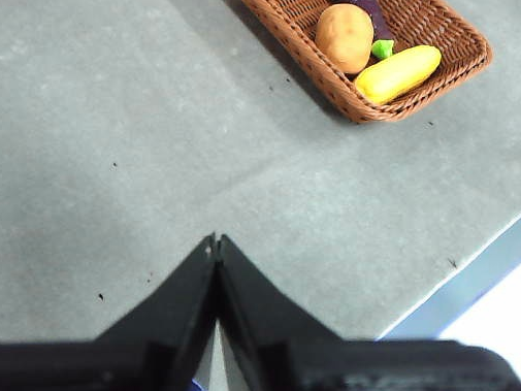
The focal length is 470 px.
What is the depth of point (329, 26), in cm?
48.2
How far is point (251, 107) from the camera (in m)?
0.492
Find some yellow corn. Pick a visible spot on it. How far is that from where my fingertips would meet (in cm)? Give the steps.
Where the fingertips would meet: at (216, 250), depth ≈ 13.3 cm
Yellow corn: at (384, 82), depth ≈ 46.6 cm
Ahead = object depth - fingertip depth = 46.6 - 13.3 = 33.3 cm
Right of the fingertips ≈ 16.7 cm
Down from the fingertips ≈ -10.0 cm
Distance = √(ahead² + right² + down²) = √(33.3² + 16.7² + (-10.0)²) = 38.6 cm
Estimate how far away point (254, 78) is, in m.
0.512
